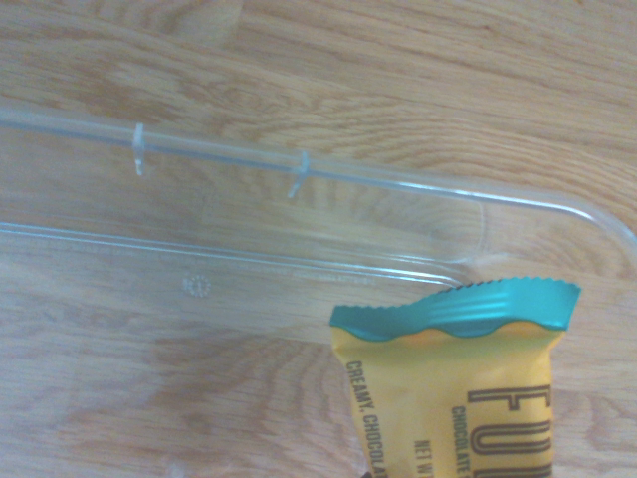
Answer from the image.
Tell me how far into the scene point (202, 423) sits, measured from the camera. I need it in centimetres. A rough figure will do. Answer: The depth is 21 cm.
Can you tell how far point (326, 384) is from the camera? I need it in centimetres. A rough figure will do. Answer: It's 22 cm away.
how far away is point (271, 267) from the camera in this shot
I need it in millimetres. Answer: The depth is 224 mm.
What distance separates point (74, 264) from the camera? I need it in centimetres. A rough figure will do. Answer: Roughly 21 cm from the viewpoint.
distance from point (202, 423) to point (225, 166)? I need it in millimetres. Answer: That's roughly 92 mm.
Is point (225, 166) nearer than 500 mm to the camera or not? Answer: yes
